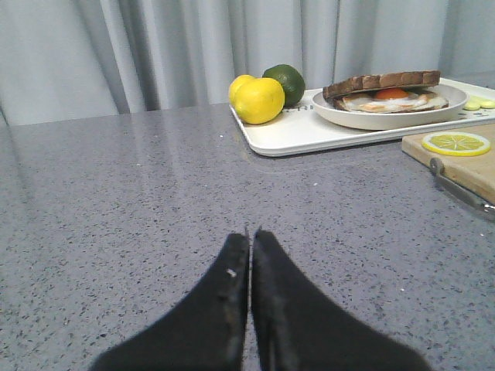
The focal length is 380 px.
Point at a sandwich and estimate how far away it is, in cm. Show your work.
Position in the image: (397, 92)
Endpoints: (325, 99), (431, 90)
Span in the image = √((431 − 325)² + (99 − 90)²) = 106 px
Real span ≈ 14.5 cm
Distance = focal length × real span / span in the image = 380 × 14.5 / 106 = 52.0 cm
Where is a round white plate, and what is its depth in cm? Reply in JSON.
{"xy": [358, 120], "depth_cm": 45.4}
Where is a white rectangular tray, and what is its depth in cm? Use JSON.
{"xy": [299, 131], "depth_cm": 49.7}
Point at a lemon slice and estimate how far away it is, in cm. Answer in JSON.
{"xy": [451, 143], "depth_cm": 36.6}
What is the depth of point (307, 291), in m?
0.082
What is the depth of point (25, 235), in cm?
32.0
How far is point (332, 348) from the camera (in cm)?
6.2
